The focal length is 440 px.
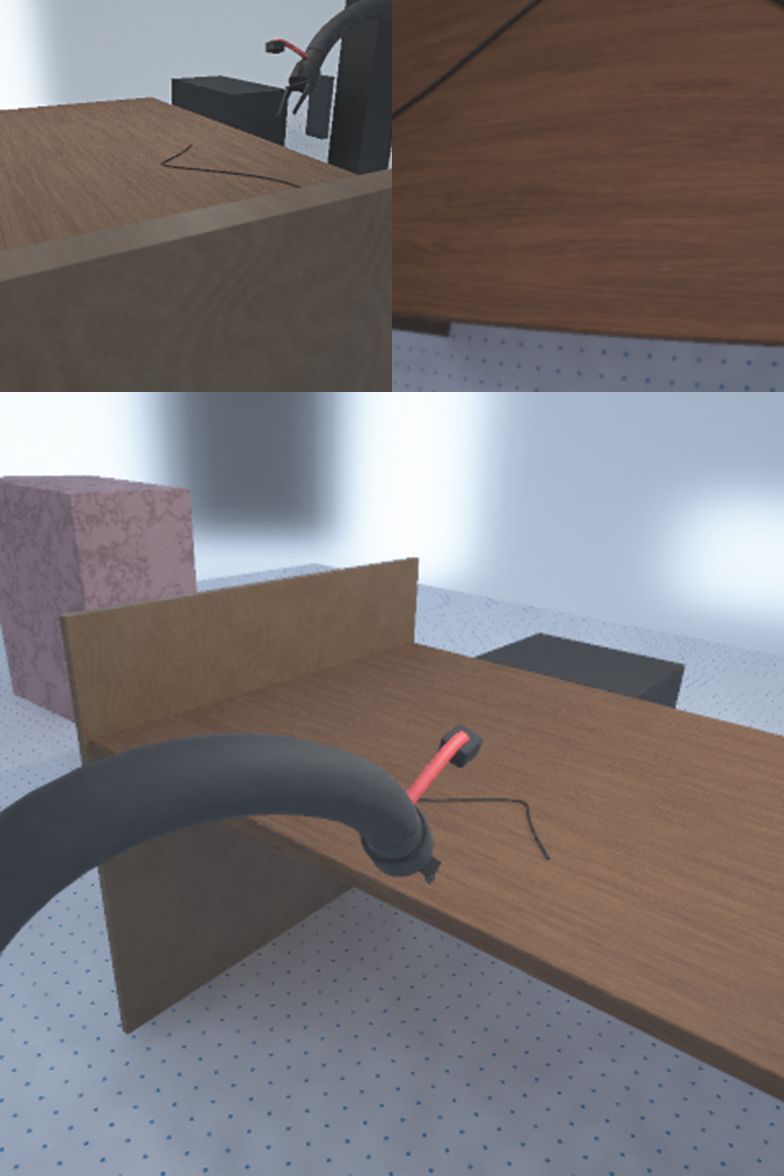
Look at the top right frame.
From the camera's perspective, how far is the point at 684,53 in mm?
269

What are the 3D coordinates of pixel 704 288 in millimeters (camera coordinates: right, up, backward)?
(59, -46, -210)

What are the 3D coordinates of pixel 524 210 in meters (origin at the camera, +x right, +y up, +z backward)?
(-0.039, -0.009, -0.268)

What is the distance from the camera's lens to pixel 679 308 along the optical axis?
0.211 metres

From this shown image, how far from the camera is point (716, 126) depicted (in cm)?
24.2

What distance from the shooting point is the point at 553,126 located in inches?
11.19

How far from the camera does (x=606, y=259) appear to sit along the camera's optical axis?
0.236 m

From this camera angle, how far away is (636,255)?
9.08 inches

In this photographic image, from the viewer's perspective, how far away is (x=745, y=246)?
21.1 cm

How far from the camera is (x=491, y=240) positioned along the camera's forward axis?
10.63 inches

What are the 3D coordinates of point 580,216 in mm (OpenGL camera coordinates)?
(-4, -12, -252)

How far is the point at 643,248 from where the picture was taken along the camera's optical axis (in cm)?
23.1

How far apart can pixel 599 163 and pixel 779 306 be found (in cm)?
13.1
